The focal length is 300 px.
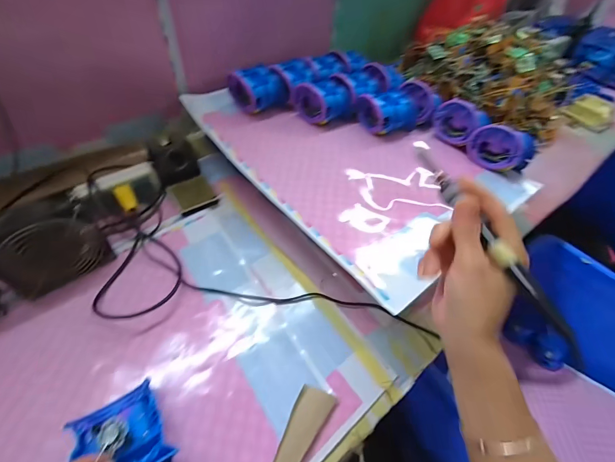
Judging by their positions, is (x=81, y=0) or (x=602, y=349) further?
(x=602, y=349)

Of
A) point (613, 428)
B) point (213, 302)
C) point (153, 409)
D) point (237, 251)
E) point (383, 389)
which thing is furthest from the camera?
point (613, 428)

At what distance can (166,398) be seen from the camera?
0.344m

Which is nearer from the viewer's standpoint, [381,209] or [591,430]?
[381,209]

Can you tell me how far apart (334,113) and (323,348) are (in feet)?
1.341

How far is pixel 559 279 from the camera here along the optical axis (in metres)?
0.723

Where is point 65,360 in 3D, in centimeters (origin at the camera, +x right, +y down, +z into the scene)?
(-29.3, 15.6, 36.1)

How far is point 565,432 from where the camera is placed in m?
0.678

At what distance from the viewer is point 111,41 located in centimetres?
51.0

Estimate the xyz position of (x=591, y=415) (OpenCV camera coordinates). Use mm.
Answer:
(608, 394, 689)

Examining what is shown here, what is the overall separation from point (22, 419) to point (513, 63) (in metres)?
1.010

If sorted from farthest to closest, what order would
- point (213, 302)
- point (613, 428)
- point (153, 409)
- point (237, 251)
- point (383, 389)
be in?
point (613, 428) > point (237, 251) > point (213, 302) > point (383, 389) > point (153, 409)

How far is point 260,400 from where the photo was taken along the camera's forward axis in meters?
0.356

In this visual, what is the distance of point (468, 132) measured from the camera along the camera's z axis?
1.825 ft

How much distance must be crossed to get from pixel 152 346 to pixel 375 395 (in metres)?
0.280

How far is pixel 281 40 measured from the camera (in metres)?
0.675

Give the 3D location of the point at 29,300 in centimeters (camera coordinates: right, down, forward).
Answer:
(-37.4, 9.3, 39.8)

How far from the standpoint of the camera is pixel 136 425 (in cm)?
30.5

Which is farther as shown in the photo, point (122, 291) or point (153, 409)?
point (122, 291)

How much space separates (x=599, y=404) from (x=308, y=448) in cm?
75.4

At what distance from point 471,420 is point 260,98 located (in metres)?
0.553

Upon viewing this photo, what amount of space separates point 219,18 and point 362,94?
1.110 ft

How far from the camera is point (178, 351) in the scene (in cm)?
38.0
